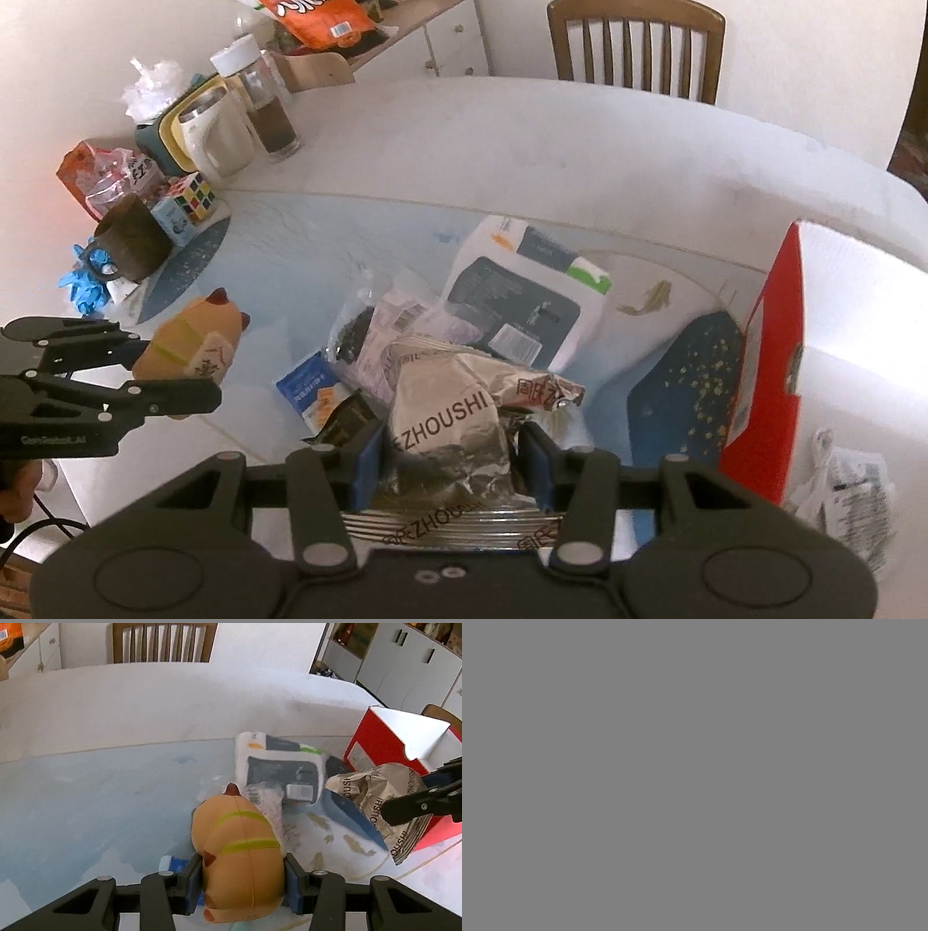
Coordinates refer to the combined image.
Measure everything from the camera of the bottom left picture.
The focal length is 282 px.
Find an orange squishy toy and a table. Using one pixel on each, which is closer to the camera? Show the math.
Orange squishy toy: at (240, 854), depth ~ 12.2 cm
Table: at (95, 783), depth ~ 32.2 cm
Depths: 12.2 < 32.2
Answer: orange squishy toy
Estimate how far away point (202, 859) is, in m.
0.13
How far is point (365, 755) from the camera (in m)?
0.42
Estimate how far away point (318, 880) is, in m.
0.10
